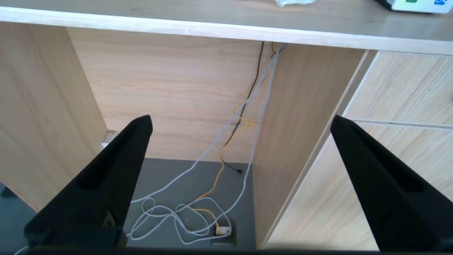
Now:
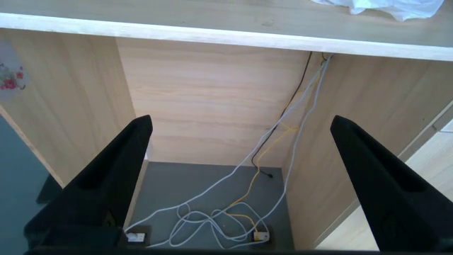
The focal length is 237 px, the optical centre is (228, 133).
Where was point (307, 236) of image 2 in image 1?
[263, 229]
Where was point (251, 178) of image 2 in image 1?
[217, 173]
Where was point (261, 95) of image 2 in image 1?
[219, 89]
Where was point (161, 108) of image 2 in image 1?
[123, 102]
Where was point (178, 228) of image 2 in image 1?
[140, 222]
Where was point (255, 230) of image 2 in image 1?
[217, 224]
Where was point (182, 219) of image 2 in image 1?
[146, 213]
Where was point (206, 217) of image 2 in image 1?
[169, 212]
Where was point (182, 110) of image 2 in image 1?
[144, 104]
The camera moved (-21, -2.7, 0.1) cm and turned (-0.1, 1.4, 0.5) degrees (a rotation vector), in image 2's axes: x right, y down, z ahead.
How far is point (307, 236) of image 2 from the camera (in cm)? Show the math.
In image 1: (263, 229)
Lens distortion: small
Corrected for the turn = (263, 229) rotated by (0.1, -1.4, -0.5) degrees = (258, 228)
Parallax in x = 258 − 307 = -49 px
Pixels from centre = 258 − 228 = 30 px
Depth = (focal length × move right − pixels from centre × move ahead) / parallax = (237 × (-21) − 30 × 0.1) / (-49) = (-4977 − 3) / (-49) = -4980 / (-49) = 101.6 cm
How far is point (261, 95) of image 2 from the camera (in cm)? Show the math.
In image 1: (219, 89)
Lens distortion: small
Corrected for the turn = (219, 89) rotated by (0.1, -1.4, -0.5) degrees = (213, 89)
Parallax in x = 213 − 261 = -48 px
Pixels from centre = 213 − 228 = -15 px
Depth = (focal length × move right − pixels from centre × move ahead) / parallax = (237 × (-21) − (-15) × 0.1) / (-48) = (-4977 − (-1.5)) / (-48) = -4975.5 / (-48) = 103.7 cm
